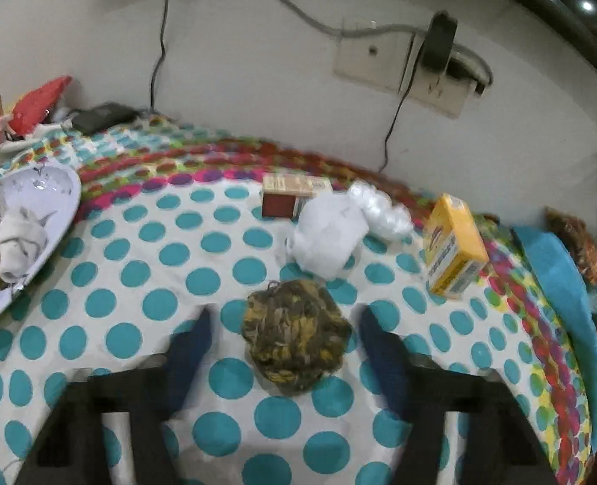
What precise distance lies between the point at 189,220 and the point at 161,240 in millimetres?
33

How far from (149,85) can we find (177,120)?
0.096m

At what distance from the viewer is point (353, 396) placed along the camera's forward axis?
12.8 cm

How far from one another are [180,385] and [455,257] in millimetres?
189

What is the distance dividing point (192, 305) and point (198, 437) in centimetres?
8.3

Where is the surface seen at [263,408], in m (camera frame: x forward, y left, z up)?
(0.116, 0.017, -0.086)

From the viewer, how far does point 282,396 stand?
0.405 feet

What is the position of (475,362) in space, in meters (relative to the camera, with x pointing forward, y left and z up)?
(0.151, -0.136, -0.090)

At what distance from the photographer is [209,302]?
0.519 ft

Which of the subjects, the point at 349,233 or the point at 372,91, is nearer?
the point at 349,233

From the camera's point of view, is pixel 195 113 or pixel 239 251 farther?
pixel 195 113

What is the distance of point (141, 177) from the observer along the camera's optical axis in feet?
0.812

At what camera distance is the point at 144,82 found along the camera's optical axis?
1.144ft

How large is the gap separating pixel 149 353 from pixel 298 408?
0.089 metres

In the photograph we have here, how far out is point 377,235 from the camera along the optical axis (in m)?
0.219

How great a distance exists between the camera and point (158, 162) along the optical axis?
10.90 inches

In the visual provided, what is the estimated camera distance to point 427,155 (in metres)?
0.314

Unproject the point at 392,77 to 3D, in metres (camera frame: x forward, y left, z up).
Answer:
(0.262, -0.117, 0.202)

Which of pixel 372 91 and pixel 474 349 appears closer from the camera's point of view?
pixel 474 349

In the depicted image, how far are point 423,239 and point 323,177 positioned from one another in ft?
0.445

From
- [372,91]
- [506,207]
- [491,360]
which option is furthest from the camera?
[506,207]

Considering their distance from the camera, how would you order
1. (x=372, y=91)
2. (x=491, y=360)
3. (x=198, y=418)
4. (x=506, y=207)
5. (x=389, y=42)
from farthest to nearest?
(x=506, y=207), (x=372, y=91), (x=389, y=42), (x=491, y=360), (x=198, y=418)

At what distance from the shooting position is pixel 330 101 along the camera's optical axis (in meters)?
0.309
